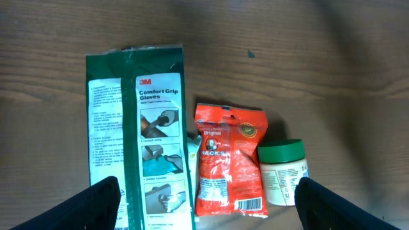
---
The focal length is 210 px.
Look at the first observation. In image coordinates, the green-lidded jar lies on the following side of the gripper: right.
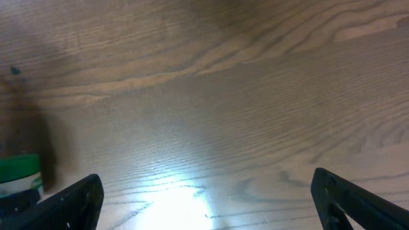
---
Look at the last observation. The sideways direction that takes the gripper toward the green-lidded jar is left.
